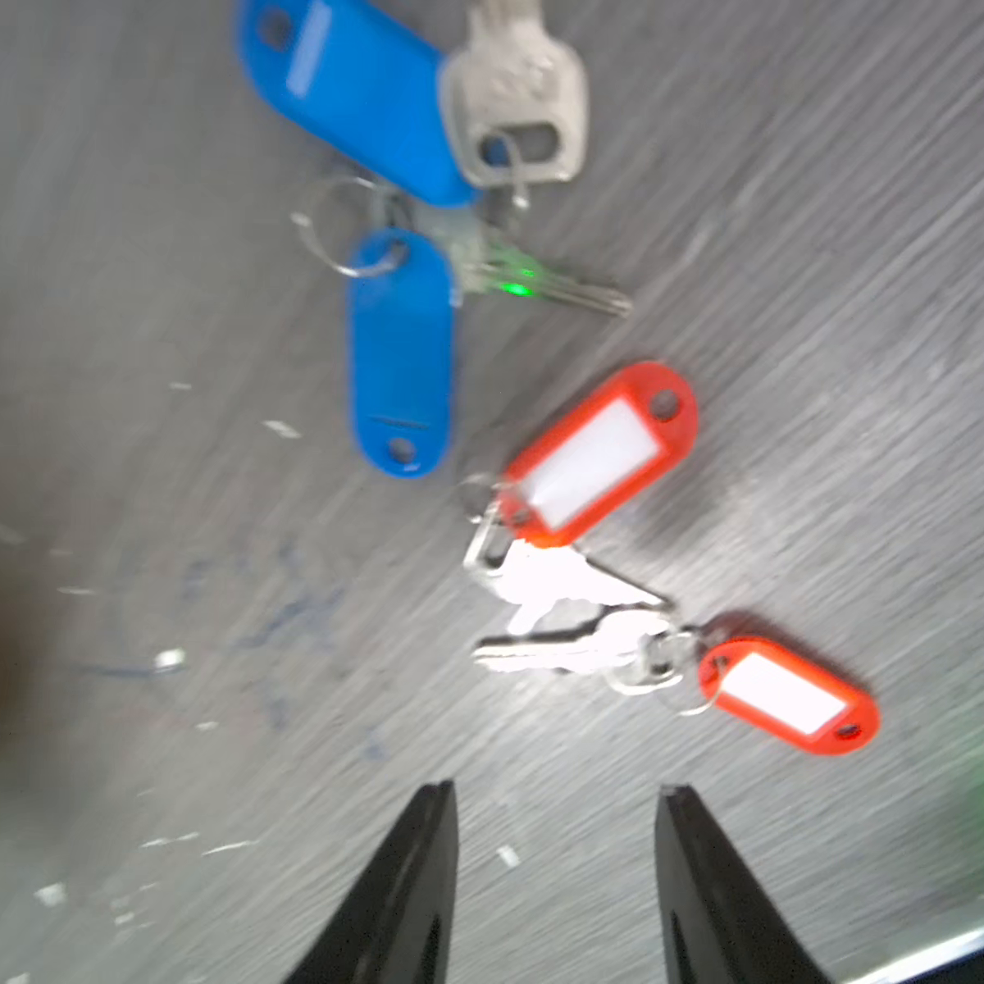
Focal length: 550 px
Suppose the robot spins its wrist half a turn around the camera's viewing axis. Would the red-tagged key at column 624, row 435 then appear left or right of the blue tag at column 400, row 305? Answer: left
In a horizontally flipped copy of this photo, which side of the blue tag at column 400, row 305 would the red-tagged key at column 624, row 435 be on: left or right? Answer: left
